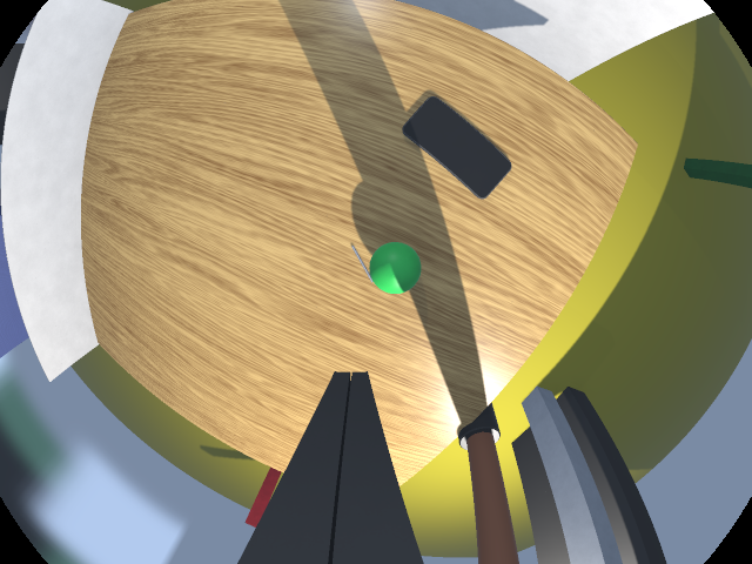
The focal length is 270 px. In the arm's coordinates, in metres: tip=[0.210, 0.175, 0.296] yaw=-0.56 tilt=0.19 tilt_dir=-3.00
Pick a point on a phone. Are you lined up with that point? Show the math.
Phone: pixel (457, 147)
Where the gripper would land: (388, 260)
Error right in the picture ≈ 0.085 m
Error up in the picture ≈ 0.139 m
Picture right, in the arm's axes = (cos(yaw), sin(yaw)) = (cos(-0.56), sin(-0.56)) = (0.847, -0.531)
Picture up, in the arm's axes = (-sin(yaw), cos(yaw)) = (0.531, 0.847)
Move = error right × picture right + error up × picture up = 0.085 × (0.847, -0.531) + 0.139 × (0.531, 0.847) = (0.146, 0.073) m
New position = tip + move = (0.210, 0.175) + (0.146, 0.073) = (0.356, 0.248) m
Length of the move = √(0.146² + 0.073²) = 0.163 m
Lined up (within 0.02 m)? 0.163 ≥ 0.02, so no
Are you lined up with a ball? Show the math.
Ball: pixel (395, 268)
Where the gripper would land: (388, 260)
Error right in the picture ≈ 0.009 m
Error up in the picture ≈ -0.009 m
Picture right, in the arm's axes = (cos(yaw), sin(yaw)) = (cos(-0.56), sin(-0.56)) = (0.847, -0.531)
Picture up, in the arm's axes = (-sin(yaw), cos(yaw)) = (0.531, 0.847)
Move = error right × picture right + error up × picture up = 0.009 × (0.847, -0.531) + (-0.009) × (0.531, 0.847) = (0.003, -0.012) m
New position = tip + move = (0.210, 0.175) + (0.003, -0.012) = (0.213, 0.163) m
Length of the move = √(0.003² + (-0.012)²) = 0.012 m
Lined up (within 0.02 m)? 0.012 < 0.02, so yes
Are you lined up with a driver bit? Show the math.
Driver bit: pixel (362, 263)
Where the gripper would land: (388, 260)
Error right in the picture ≈ -0.041 m
Error up in the picture ≈ -0.022 m
Picture right, in the arm's axes = (cos(yaw), sin(yaw)) = (cos(-0.56), sin(-0.56)) = (0.847, -0.531)
Picture up, in the arm's axes = (-sin(yaw), cos(yaw)) = (0.531, 0.847)
Move = error right × picture right + error up × picture up = -0.041 × (0.847, -0.531) + (-0.022) × (0.531, 0.847) = (-0.046, 0.003) m
New position = tip + move = (0.210, 0.175) + (-0.046, 0.003) = (0.164, 0.178) m
Length of the move = √((-0.046)² + 0.003²) = 0.046 m
Lined up (within 0.02 m)? 0.046 ≥ 0.02, so no
